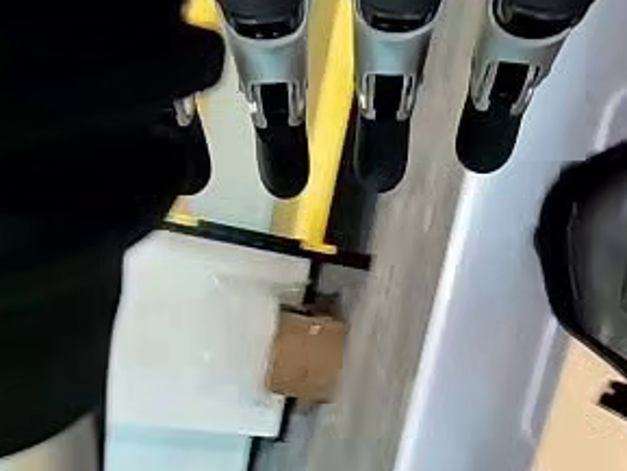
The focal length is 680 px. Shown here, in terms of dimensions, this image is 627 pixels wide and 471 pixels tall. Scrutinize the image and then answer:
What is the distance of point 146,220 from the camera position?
0.213 ft

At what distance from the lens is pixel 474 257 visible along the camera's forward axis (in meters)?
0.457

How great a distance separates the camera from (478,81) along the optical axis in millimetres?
145

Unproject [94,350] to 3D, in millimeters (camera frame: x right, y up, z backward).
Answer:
(-21, -11, -66)

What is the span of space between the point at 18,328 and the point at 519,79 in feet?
0.365

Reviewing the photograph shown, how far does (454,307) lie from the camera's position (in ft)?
1.515

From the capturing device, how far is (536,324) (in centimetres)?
45.8

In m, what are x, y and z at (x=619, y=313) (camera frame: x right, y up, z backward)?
(0.182, -0.047, -0.398)

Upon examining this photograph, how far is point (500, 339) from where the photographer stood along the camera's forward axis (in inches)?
18.14

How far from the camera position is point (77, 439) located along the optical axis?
0.226ft

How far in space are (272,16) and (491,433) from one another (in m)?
0.407

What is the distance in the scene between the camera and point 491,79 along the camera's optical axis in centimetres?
14.1

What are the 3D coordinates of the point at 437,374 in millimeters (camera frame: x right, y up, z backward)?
(87, -98, -469)

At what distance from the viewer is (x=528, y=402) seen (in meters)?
0.464
